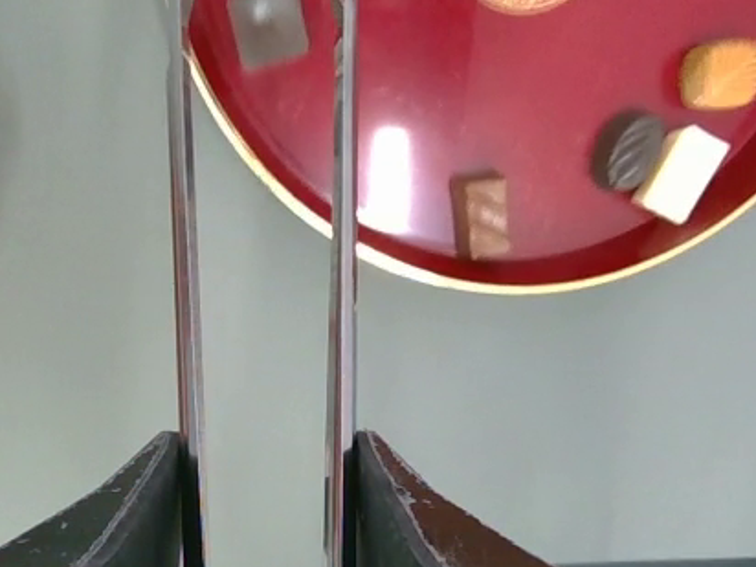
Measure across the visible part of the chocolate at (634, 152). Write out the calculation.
Real size ≈ 2.6 cm
Opposite edges: (597, 143), (659, 158)
Size in the image = √((659 − 597)² + (158 − 143)²) = 64 px
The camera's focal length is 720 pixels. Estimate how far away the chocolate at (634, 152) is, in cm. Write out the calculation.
Distance = focal length × real size ÷ size in the image = 720 × 2.6 ÷ 64 = 29.2 cm
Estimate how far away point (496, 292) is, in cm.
33.6
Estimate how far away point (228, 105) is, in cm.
28.4
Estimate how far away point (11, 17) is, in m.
0.286
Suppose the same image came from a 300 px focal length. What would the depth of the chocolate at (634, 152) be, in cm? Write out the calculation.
Distance = focal length × real size ÷ size in the image = 300 × 2.6 ÷ 64 = 12.2 cm
